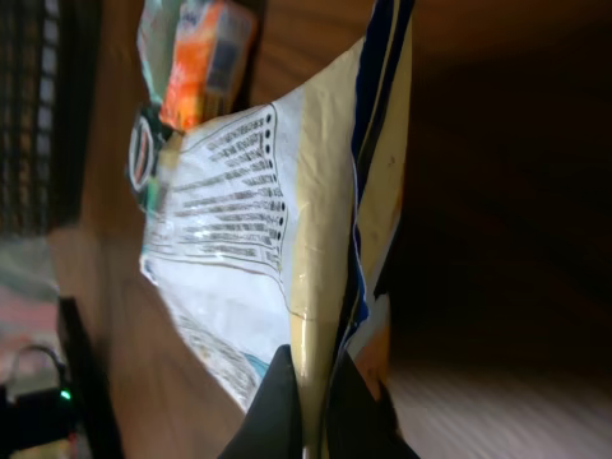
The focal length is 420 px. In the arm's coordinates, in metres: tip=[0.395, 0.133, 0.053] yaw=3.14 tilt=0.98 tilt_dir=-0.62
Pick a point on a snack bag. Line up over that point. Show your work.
Snack bag: at (218, 24)
Spot straight below the gripper: (455, 342)
Offset right in the picture ≈ -0.107 m
Offset up in the picture ≈ 0.146 m
Picture right, in the arm's axes = (cos(yaw), sin(yaw)) = (cos(3.14), sin(3.14)) = (-1.000, 0.002)
Picture up, in the arm's axes = (-sin(yaw), cos(yaw)) = (-0.002, -1.000)
Move = offset right × picture right + offset up × picture up = -0.107 × (-1.000, 0.002) + 0.146 × (-0.002, -1.000) = (0.107, -0.146) m
New position = tip + move = (0.395, 0.133) + (0.107, -0.146) = (0.502, -0.013) m
Distance to move = √(0.107² + (-0.146)²) = 0.181 m
Already lined up (within 0.02 m)? 0.181 ≥ 0.02, so no
